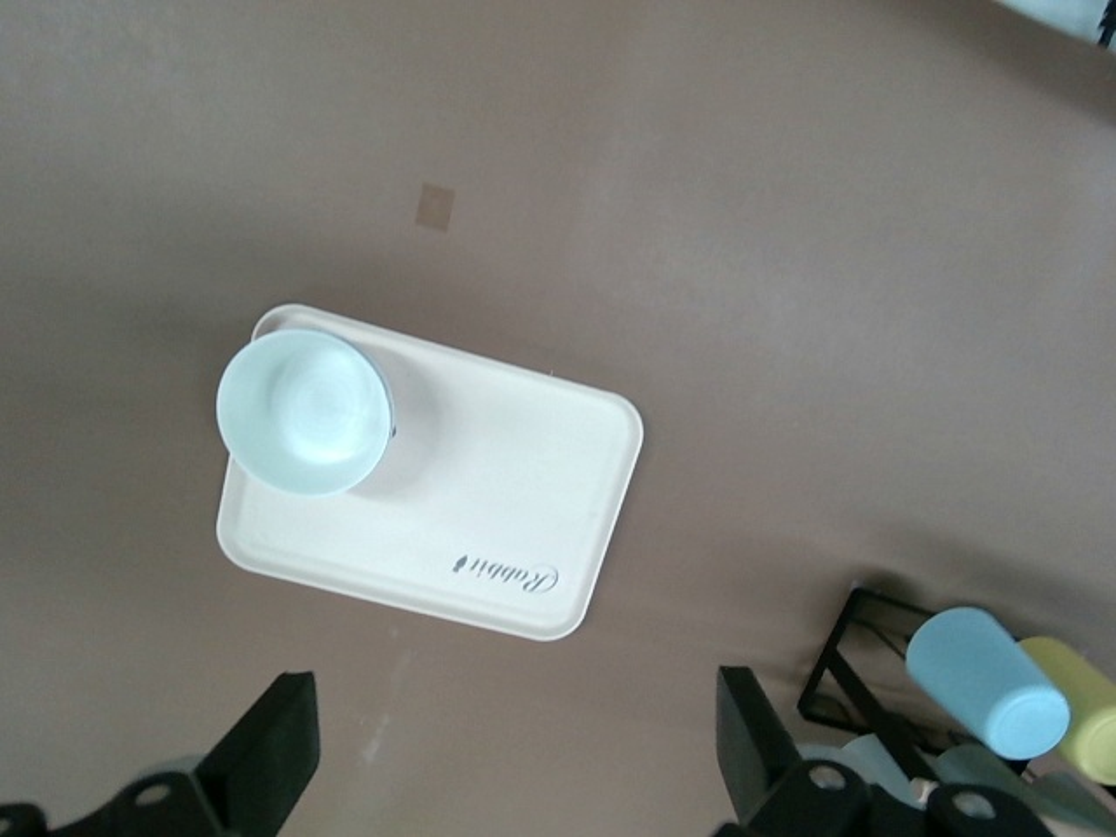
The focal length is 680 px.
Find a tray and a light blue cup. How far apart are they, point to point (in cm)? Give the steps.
Tray: pixel (482, 522), depth ~ 55.4 cm
Light blue cup: pixel (966, 661), depth ~ 48.4 cm
Offset in the image plane ~ 37.0 cm
Depth offset = 55.4 - 48.4 = 7.0 cm
Distance = sqrt(offset in the image plane**2 + depth offset**2) = sqrt(37.0**2 + 7.0**2) = 37.7 cm
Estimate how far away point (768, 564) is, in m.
0.576
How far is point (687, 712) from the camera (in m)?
0.608
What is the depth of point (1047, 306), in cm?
53.2
